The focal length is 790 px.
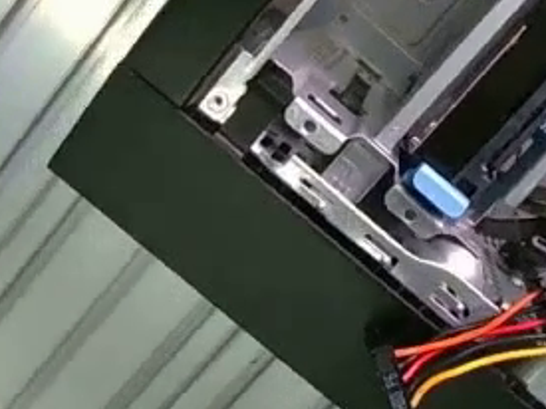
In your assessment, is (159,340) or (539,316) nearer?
(539,316)

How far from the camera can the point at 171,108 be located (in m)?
0.198

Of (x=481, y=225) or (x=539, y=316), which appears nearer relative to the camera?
(x=539, y=316)

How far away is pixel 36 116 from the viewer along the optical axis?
39.8 cm

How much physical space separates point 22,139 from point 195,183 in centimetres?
22.7

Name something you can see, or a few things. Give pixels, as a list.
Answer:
- loose power cable (485, 338)

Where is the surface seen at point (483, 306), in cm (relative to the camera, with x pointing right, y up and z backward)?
(5.5, -2.7, -20.2)

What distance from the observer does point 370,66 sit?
0.346m

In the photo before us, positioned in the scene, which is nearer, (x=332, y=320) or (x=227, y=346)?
(x=332, y=320)

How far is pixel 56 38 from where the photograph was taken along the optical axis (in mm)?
385

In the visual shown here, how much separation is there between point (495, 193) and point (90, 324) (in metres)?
0.266

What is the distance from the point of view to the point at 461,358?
0.195 metres

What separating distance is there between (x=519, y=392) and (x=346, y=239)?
6.2 centimetres

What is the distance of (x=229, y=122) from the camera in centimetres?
20.1

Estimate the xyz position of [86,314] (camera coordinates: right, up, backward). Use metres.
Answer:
(-0.096, -0.057, -0.421)

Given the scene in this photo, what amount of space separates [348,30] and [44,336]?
22.7cm

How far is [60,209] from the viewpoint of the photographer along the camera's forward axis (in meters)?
0.408

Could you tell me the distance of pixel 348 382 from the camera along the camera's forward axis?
209 mm
